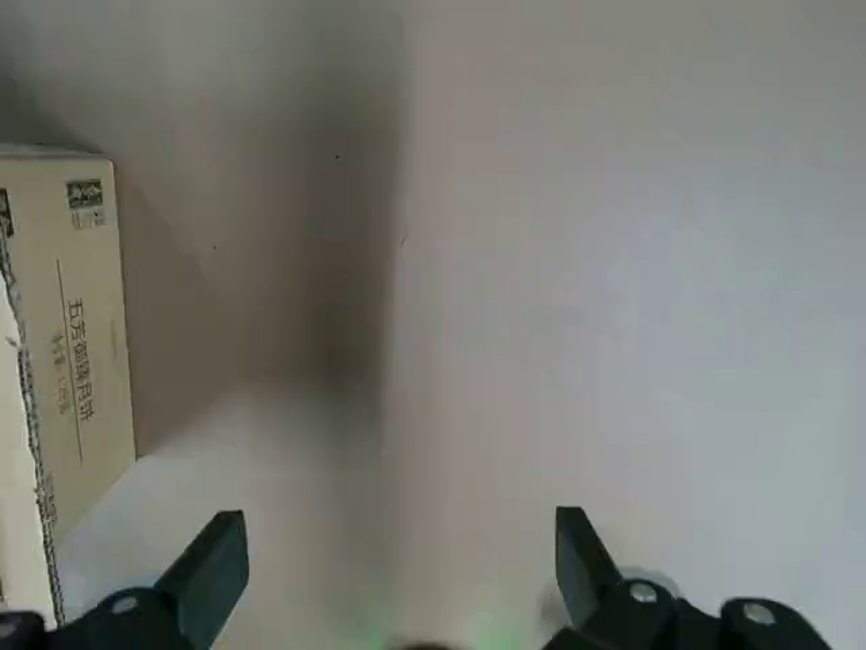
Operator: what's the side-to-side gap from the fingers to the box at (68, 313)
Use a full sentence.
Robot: Relative to the jaws, the side-to-side position of the box at (68, 313) is 30.9 centimeters left.
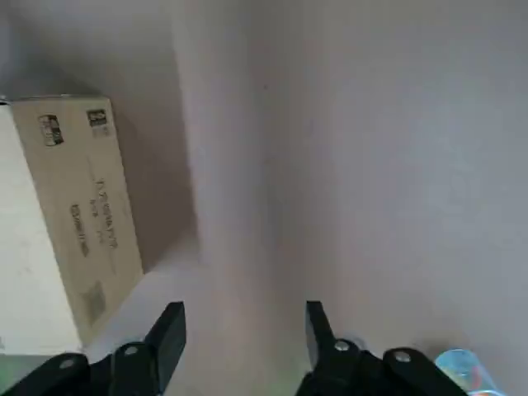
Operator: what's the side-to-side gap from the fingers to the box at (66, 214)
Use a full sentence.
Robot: Relative to the jaws, the side-to-side position of the box at (66, 214) is 25.6 centimeters left.
